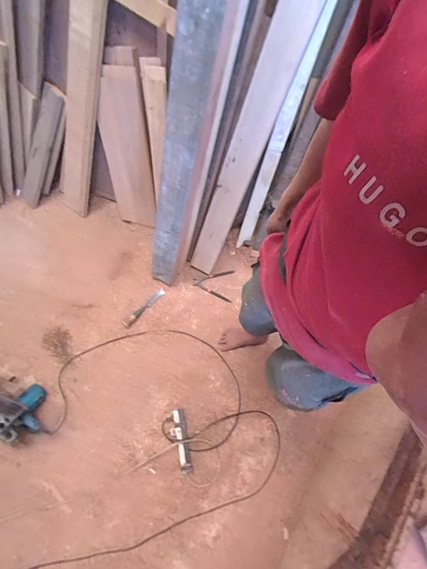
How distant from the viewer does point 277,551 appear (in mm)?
1214

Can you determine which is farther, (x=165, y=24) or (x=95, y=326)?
(x=95, y=326)

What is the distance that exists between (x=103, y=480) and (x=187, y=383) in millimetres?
550

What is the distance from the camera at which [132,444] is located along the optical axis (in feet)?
4.316

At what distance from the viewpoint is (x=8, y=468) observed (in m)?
1.277

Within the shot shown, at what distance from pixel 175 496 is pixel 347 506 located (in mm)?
716

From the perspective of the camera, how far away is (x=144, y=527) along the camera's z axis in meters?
1.219

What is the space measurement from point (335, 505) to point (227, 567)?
1.911 feet

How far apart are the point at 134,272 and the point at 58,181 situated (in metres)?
0.707

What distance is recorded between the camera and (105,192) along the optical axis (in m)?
1.617

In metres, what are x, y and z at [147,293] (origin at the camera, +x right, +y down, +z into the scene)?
(-0.346, 0.047, 1.481)

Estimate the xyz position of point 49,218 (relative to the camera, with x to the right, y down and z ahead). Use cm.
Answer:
(-97.4, -39.1, 168.0)

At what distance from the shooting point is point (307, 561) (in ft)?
3.286

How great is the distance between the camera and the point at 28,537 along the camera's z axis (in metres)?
1.214

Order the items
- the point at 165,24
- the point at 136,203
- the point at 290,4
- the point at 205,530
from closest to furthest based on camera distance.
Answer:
1. the point at 290,4
2. the point at 165,24
3. the point at 205,530
4. the point at 136,203

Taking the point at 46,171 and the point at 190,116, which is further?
the point at 46,171

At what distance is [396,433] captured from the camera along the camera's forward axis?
949 millimetres

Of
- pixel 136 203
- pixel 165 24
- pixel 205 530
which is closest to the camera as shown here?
pixel 165 24

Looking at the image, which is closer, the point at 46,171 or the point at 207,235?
the point at 207,235

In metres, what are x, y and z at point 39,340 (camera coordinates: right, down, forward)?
(-0.905, 0.290, 1.465)

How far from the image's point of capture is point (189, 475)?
1.275 meters

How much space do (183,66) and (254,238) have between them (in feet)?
3.003

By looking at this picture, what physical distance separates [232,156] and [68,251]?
1.102 metres
